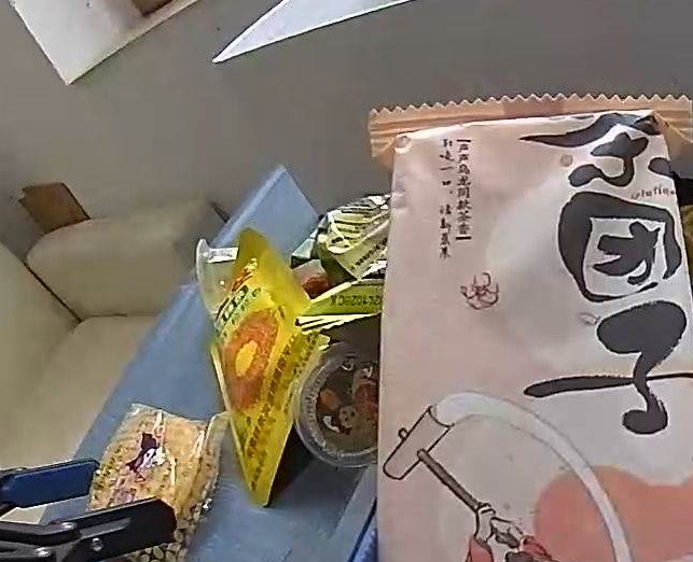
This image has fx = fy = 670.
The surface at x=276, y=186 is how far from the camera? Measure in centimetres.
50.3 cm

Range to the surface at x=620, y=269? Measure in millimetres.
101 mm

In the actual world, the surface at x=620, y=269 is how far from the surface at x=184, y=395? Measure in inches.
12.3 in

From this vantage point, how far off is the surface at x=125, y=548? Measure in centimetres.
23.9 cm

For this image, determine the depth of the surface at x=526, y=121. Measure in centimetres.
11.8 cm

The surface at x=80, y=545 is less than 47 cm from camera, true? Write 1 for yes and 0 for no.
1

